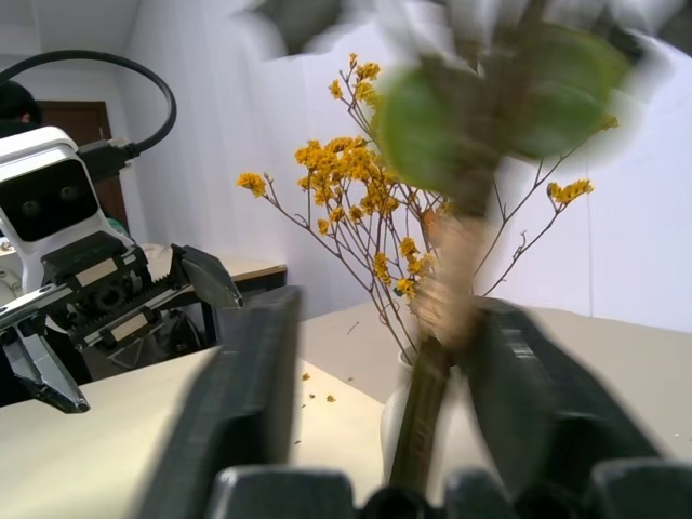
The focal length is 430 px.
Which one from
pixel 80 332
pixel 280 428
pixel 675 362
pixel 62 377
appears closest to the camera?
pixel 280 428

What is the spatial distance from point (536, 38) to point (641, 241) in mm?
625

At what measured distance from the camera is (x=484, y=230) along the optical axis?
8.0 centimetres

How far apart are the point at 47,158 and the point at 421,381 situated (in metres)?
0.198

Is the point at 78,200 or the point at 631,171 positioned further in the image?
the point at 631,171

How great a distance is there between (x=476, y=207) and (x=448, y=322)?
0.073ft

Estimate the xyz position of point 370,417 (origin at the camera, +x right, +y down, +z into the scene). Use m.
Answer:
(0.028, 0.162, 0.432)

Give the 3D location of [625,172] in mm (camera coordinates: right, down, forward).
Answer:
(381, -115, 575)

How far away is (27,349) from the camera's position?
0.577 feet

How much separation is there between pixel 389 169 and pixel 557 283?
685 millimetres

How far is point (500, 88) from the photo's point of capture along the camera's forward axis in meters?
0.077

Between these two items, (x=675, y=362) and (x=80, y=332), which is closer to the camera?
(x=80, y=332)

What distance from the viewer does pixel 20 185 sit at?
0.189 m

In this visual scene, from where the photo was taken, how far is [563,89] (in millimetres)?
76

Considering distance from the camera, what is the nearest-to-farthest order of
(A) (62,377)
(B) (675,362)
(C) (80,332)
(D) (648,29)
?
(D) (648,29)
(A) (62,377)
(C) (80,332)
(B) (675,362)

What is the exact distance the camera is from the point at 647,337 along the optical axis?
519mm

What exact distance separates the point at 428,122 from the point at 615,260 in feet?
2.107

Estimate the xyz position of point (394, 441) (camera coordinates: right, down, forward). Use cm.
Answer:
(1.1, 3.8, 8.9)

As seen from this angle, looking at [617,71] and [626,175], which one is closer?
[617,71]

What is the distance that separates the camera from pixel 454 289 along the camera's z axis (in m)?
0.081

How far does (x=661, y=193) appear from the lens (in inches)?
21.49

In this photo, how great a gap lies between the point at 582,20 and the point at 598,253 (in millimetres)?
643

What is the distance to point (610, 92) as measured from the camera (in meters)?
0.078
